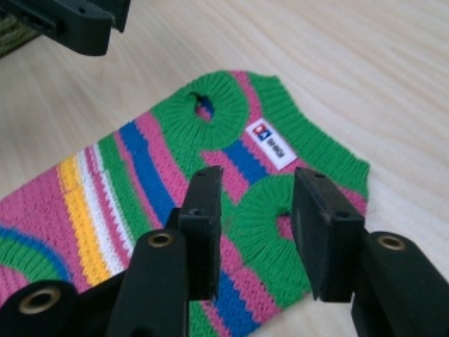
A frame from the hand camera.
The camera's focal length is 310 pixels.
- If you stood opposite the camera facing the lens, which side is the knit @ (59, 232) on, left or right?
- Right
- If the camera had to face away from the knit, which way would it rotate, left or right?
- Right
